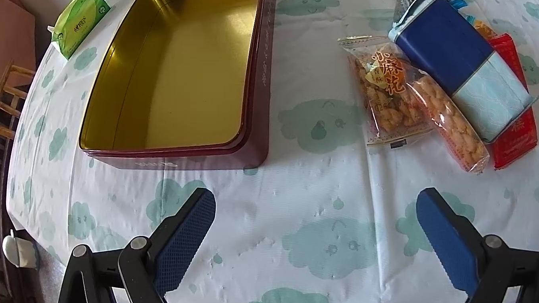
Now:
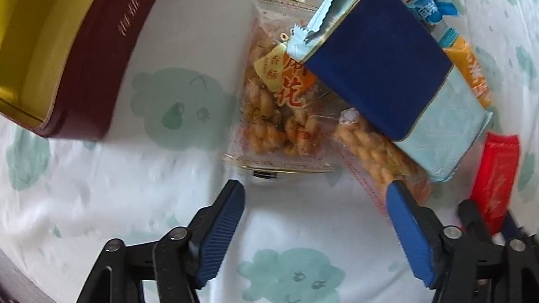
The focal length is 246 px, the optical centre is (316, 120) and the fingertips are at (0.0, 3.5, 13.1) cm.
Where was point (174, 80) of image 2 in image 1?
[309, 108]
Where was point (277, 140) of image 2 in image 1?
[398, 116]
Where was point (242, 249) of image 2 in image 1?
[395, 207]
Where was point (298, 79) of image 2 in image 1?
[394, 76]
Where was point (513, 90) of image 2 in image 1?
[537, 37]
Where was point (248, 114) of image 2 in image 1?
[375, 107]
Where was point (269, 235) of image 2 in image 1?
[411, 189]
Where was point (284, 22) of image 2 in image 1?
[369, 51]
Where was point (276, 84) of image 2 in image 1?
[383, 83]
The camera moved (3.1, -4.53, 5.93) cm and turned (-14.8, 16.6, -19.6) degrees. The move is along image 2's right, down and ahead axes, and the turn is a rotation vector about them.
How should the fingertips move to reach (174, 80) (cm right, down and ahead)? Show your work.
Same point in image 1: (309, 108)
Lens distortion: too large to triangulate
Estimated depth ≈ 11.6 cm
Right of the camera ≈ -7.7 cm
Down from the camera ≈ -2.1 cm
Offset = (right, down, depth) - fingertips = (-7.7, -2.1, 11.6) - (0.0, 3.5, 13.1) = (-7.7, -5.6, -1.5) cm
Between the fingers? no
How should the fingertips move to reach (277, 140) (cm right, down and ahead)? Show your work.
Same point in image 1: (398, 116)
Lens distortion: small
With the camera's turn undone = (398, 116) rotated by (14.8, -16.6, 19.6) degrees = (333, 69)
Disparity in y = 69 - 140 = -71 px
Pixels from centre = 69 - 120 = -51 px
Depth = (focal length · move down - pixels from centre · move ahead) / disparity = (246 · (-4.53) - (-51) · 5.93) / (-71) = (-1114.38 - (-302.43)) / (-71) = -811.95 / (-71) = 11.4 cm
Right of the camera = (x - centre x) · depth / focal length = (277 - 316) · 11.4 / 246 = -1.8 cm
Down from the camera = (y - centre y) · depth / focal length = (140 - 120) · 11.4 / 246 = 0.9 cm
Offset = (right, down, depth) - fingertips = (-1.8, 0.9, 11.4) - (0.0, 3.5, 13.1) = (-1.8, -2.6, -1.7) cm
Between the fingers? no
